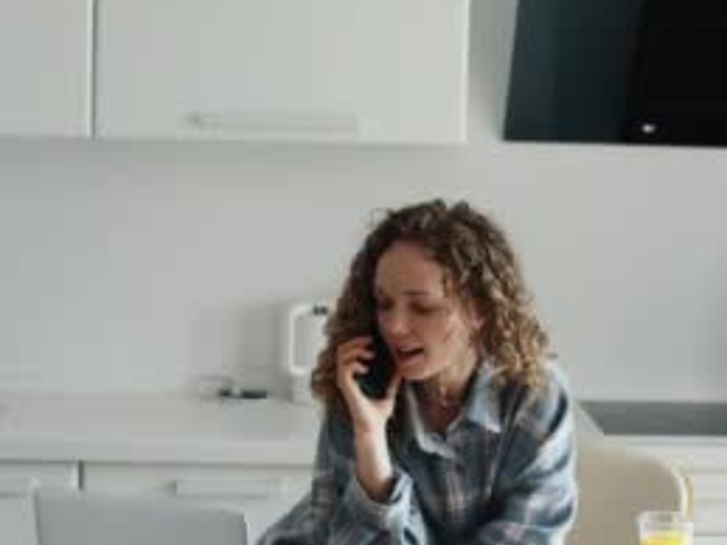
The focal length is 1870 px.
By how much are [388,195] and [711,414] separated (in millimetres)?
846

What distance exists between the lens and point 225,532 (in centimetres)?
205

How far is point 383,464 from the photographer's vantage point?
2.38 metres

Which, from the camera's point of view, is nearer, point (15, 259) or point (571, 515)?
point (571, 515)

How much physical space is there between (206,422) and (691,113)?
119 cm

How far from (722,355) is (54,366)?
1476 mm

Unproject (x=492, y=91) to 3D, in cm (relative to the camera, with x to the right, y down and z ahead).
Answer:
(28, -39, 406)

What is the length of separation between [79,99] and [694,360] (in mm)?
1472

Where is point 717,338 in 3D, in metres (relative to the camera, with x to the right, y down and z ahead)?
(0.79, 0.15, 4.16)

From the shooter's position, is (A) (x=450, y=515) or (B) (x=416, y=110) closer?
(A) (x=450, y=515)

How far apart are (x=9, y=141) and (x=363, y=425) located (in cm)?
192

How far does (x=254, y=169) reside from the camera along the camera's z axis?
410 cm

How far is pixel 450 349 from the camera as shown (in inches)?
94.6

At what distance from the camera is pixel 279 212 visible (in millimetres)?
4111

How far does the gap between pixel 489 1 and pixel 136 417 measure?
3.80 ft

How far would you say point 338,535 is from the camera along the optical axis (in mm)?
2430

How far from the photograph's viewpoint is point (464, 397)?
248 centimetres

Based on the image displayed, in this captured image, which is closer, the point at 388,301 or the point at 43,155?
the point at 388,301

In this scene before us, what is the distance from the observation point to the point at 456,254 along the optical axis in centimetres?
240

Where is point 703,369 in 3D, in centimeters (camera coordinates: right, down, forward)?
(76, 22, 416)

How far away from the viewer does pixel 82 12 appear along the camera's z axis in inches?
145
